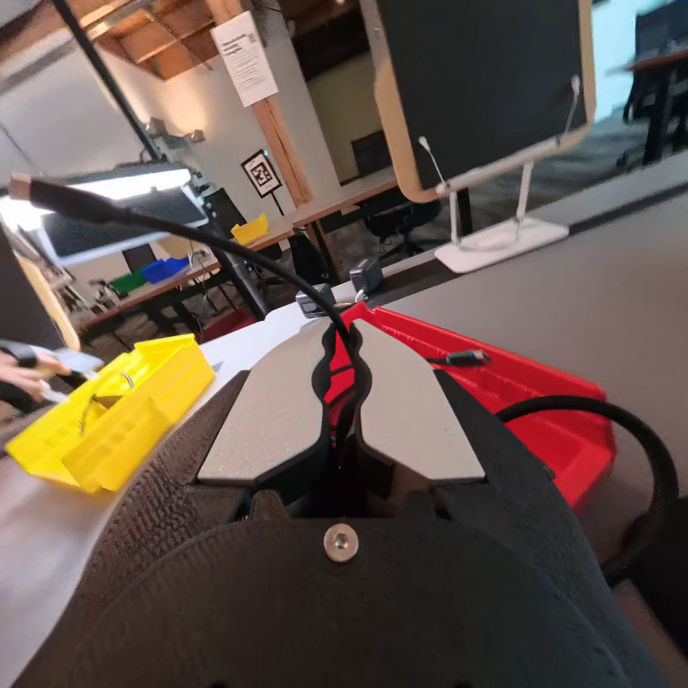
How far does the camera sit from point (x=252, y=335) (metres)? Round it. 0.72m
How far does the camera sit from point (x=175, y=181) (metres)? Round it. 0.54m
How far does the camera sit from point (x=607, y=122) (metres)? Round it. 3.62m
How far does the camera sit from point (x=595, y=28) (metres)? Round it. 3.50m
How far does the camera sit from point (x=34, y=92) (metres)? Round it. 3.42m
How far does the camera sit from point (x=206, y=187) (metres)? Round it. 4.61m
